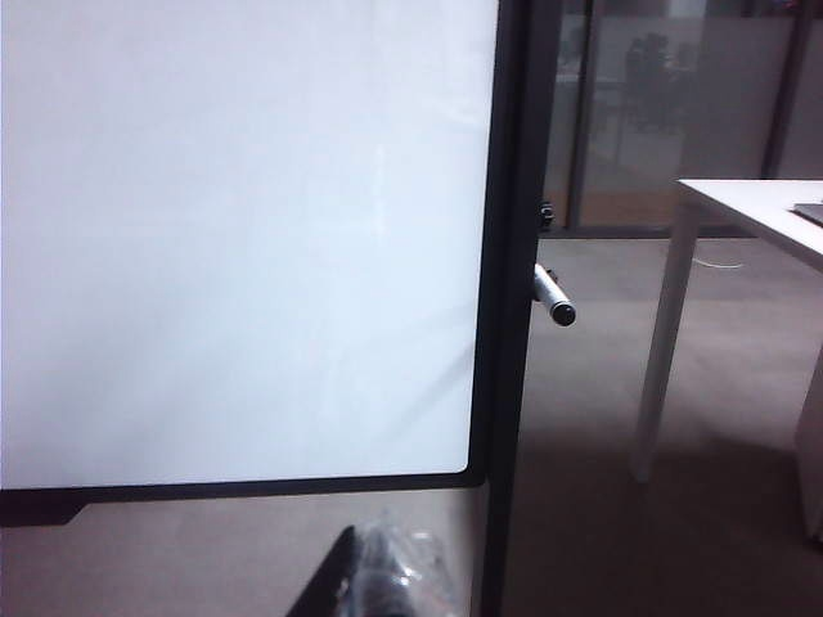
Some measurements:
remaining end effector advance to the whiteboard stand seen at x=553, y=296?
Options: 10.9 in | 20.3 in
10.9 in
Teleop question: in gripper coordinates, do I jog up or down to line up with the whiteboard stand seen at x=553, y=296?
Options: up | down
down
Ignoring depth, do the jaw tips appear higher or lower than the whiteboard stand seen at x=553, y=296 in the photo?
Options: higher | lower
lower
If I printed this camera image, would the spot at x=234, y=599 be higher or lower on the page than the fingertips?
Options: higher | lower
lower
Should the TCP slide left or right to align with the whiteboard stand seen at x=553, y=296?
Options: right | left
right
